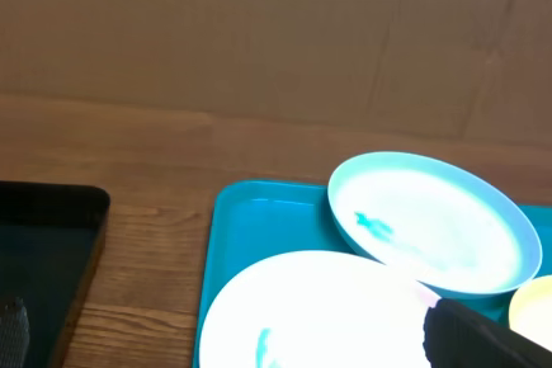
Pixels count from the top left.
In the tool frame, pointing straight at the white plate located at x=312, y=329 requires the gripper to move down.
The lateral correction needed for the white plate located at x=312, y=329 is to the right.
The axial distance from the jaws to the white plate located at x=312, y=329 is 0.14m.
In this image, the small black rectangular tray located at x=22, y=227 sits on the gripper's left.
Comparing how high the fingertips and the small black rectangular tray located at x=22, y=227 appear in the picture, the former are lower.
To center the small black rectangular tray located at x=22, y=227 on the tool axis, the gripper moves 0.18m to the left and 0.13m down.
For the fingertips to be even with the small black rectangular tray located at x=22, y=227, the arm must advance 0.23m.
